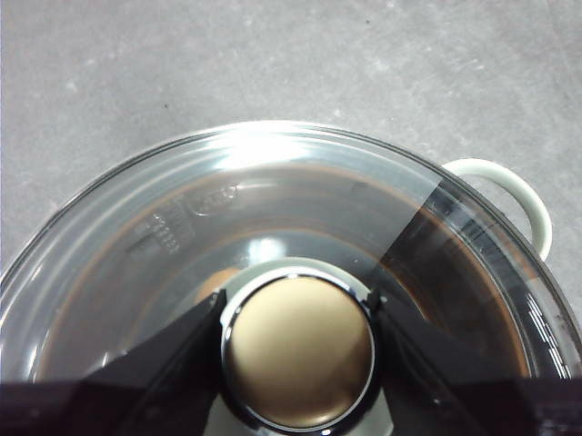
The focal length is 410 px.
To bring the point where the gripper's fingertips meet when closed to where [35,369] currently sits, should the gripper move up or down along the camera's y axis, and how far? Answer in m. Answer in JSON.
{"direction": "down", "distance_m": 0.033}

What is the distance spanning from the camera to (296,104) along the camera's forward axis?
0.389 m

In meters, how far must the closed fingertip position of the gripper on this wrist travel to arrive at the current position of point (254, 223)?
0.066

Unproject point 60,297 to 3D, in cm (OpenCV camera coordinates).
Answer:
(-9.8, 3.3, 17.1)

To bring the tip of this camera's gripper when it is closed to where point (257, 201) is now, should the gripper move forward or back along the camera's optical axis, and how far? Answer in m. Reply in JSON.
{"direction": "forward", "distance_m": 0.055}

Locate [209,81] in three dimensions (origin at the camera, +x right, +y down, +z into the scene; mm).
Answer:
(-84, -131, 395)

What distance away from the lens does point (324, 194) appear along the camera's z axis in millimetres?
188

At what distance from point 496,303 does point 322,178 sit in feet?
0.301

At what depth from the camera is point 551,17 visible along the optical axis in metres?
0.451

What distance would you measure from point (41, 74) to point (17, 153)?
3.50 inches

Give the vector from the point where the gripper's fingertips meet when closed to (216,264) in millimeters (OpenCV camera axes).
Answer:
(-37, -5, 57)

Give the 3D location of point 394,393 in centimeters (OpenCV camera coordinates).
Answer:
(2.5, 4.5, 10.6)

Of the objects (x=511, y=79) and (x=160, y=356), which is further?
(x=511, y=79)

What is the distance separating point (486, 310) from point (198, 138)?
0.146 m

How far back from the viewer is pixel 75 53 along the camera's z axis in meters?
0.403

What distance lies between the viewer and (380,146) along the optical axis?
0.615ft

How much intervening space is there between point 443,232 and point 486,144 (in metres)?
0.235

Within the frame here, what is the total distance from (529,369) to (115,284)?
175 mm

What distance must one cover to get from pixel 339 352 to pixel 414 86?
1.169 feet

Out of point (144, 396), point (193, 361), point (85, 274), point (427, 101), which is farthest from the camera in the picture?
point (427, 101)

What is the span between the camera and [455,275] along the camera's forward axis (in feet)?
0.598

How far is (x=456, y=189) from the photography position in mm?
184

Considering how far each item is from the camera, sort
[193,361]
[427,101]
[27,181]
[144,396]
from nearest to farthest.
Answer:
[144,396], [193,361], [27,181], [427,101]

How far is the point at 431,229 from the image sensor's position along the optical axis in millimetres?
185

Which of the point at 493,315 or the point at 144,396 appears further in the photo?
the point at 493,315

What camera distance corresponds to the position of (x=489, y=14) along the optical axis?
448 mm
